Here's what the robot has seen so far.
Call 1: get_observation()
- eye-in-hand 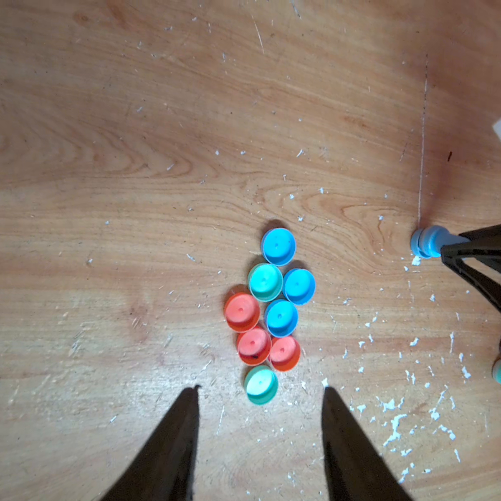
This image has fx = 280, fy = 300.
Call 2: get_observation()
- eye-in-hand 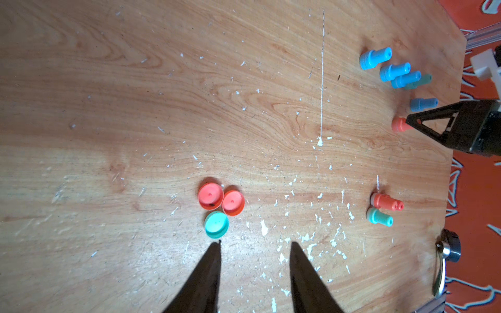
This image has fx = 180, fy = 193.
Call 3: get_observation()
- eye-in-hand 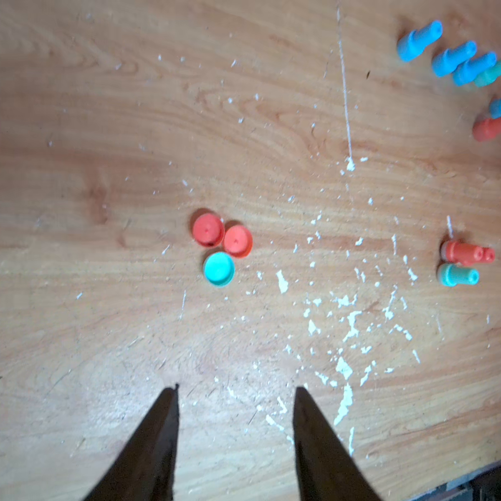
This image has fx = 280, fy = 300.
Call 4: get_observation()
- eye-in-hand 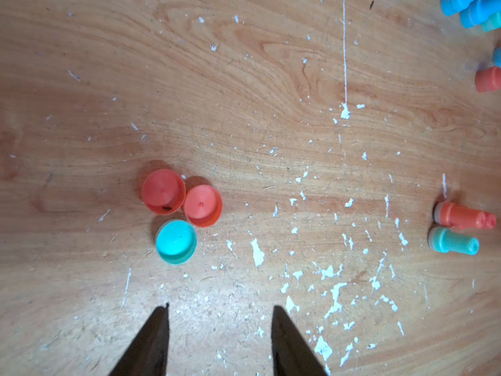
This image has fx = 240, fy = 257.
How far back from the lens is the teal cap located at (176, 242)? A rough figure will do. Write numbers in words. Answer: one hundred fifty-three millimetres
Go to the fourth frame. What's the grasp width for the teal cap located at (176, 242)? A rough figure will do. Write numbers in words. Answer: twenty-seven millimetres
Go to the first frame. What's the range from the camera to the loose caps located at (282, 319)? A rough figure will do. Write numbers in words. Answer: two hundred twenty-one millimetres
